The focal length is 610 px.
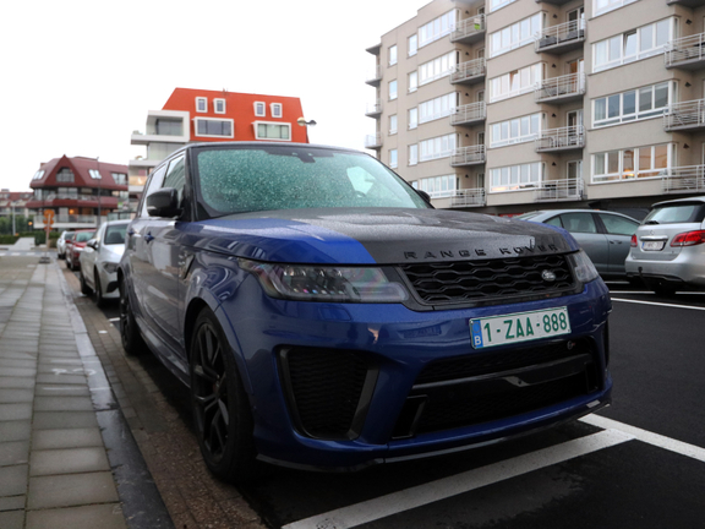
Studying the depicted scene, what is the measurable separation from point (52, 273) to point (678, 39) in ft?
95.1

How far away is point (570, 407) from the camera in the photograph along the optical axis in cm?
266

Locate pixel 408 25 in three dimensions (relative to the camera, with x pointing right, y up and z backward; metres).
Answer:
(4.64, 19.98, -51.09)

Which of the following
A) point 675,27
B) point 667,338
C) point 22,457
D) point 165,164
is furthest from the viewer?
point 675,27

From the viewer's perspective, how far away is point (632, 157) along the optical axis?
3147cm

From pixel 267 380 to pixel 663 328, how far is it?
5.74m

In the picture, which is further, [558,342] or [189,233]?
[189,233]

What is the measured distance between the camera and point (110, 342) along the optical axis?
6940mm

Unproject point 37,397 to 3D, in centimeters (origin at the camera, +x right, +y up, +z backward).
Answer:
(-228, -96, -439)

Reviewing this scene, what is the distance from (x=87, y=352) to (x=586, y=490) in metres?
5.25

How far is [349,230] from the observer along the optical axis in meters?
2.63

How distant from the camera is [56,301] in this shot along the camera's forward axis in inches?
441

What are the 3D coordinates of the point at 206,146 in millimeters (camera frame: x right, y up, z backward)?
(-982, 793, -4090)

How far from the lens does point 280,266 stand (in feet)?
8.02

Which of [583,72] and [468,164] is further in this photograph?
[468,164]

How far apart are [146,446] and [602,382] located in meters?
2.48

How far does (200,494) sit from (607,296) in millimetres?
2133

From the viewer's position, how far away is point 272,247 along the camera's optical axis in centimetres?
251

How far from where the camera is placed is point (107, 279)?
32.9ft

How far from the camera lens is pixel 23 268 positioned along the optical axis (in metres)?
21.7

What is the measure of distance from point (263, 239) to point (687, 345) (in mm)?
4859

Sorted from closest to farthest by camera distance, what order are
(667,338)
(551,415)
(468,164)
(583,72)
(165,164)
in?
(551,415) → (165,164) → (667,338) → (583,72) → (468,164)

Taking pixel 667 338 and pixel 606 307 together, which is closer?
pixel 606 307
